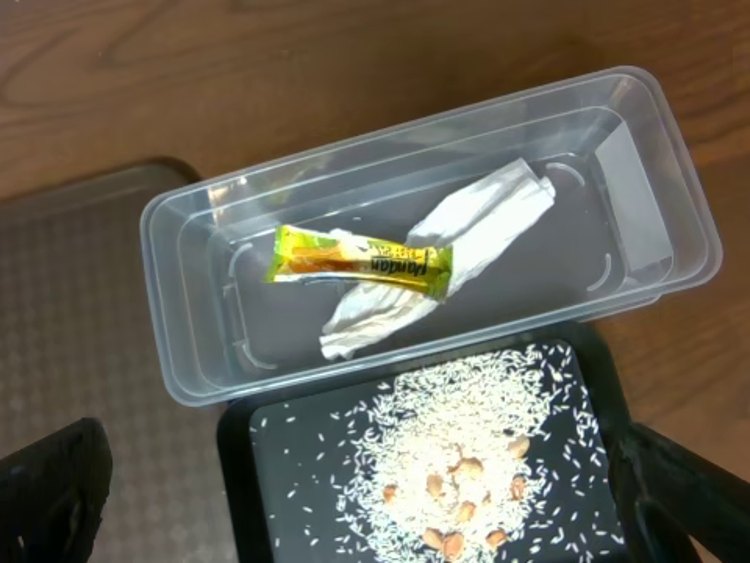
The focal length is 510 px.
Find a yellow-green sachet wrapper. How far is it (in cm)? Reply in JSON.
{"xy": [358, 261], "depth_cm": 36.5}
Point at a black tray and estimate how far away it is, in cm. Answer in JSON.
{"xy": [236, 468], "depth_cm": 37.5}
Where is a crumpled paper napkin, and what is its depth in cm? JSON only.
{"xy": [485, 219], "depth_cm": 35.8}
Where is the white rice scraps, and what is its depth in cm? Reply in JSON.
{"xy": [452, 454], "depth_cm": 36.0}
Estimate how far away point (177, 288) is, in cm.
32.3
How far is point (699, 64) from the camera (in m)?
0.383
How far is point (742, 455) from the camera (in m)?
0.338
